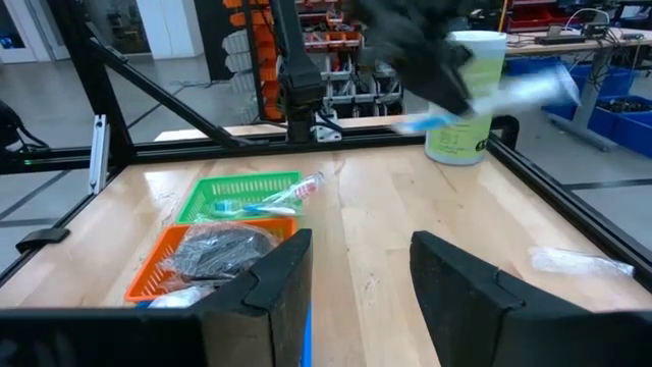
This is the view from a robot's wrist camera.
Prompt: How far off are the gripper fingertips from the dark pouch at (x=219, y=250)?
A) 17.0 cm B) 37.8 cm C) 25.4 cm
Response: C

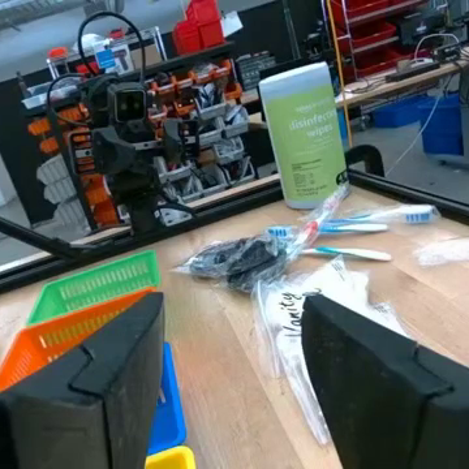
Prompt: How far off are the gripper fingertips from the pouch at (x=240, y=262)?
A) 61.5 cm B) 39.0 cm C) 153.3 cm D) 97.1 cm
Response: B

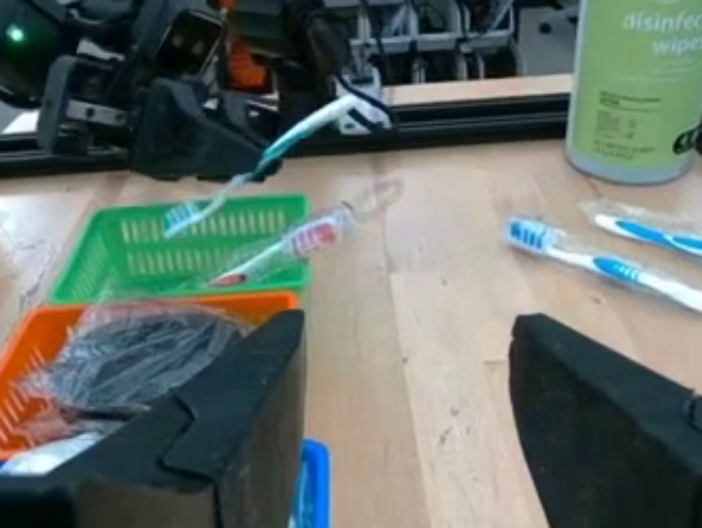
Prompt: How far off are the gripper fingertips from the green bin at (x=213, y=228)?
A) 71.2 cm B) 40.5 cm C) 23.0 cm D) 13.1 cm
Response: B

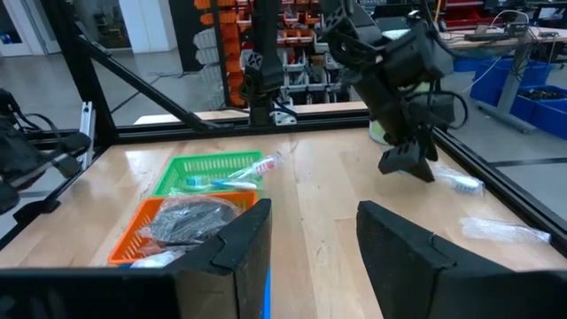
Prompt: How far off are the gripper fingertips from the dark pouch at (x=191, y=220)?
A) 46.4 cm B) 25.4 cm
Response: B

